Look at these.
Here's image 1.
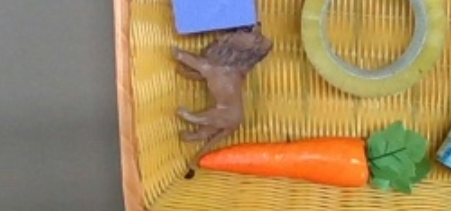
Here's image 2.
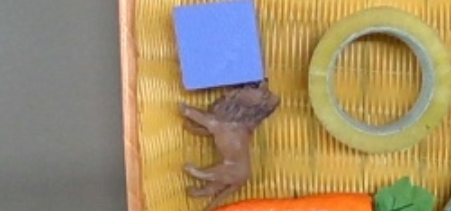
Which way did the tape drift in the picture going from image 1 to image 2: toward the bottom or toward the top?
Toward the bottom
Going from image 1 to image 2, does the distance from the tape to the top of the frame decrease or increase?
Increase
